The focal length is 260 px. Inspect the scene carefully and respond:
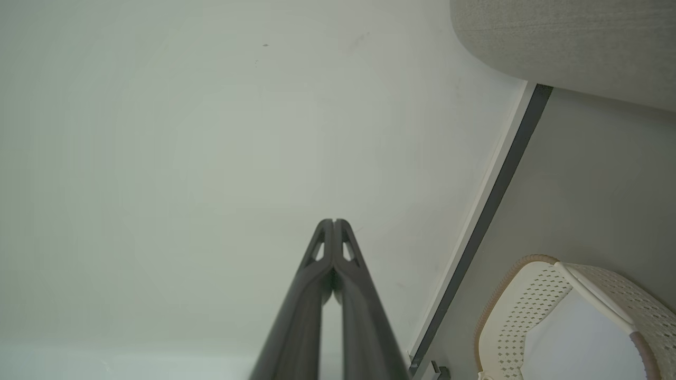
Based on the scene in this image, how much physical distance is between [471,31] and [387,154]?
304mm

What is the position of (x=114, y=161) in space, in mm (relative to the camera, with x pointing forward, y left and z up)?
(551, 487, 105)

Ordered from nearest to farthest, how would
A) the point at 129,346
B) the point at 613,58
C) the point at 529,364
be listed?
the point at 613,58
the point at 529,364
the point at 129,346

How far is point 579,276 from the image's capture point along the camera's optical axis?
0.322 metres

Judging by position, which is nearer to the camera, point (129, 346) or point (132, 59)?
point (132, 59)

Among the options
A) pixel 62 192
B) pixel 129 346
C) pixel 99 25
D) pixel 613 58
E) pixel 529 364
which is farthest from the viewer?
pixel 129 346

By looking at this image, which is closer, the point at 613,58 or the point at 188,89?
the point at 613,58

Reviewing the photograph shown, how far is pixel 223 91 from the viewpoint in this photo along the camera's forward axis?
19.60 inches

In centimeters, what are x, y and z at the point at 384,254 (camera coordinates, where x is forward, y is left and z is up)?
(74.5, -14.2, -13.0)

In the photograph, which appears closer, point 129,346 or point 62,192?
point 62,192

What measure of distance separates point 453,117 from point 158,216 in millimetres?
735

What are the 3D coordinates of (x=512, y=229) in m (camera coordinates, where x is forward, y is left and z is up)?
(0.628, -0.440, -0.050)

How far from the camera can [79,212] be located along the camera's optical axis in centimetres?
60.5

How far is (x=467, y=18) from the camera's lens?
296 mm

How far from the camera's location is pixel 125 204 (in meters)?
0.607

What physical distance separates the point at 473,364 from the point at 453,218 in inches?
17.26

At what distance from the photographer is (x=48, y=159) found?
1.738 feet

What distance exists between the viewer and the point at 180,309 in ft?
2.670

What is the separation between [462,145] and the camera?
589mm

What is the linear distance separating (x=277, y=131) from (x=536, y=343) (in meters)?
0.676

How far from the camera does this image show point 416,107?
539 mm

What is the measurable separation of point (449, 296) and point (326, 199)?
0.556 meters

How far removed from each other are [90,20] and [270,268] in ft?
2.117
